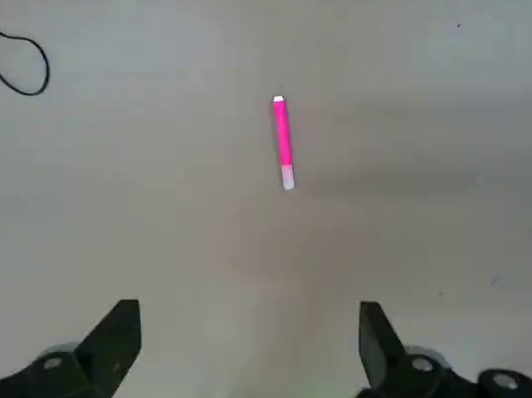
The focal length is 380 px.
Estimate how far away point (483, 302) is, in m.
0.62
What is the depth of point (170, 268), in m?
0.60
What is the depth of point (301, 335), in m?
0.64
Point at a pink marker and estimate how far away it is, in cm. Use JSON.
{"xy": [280, 107], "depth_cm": 52.5}
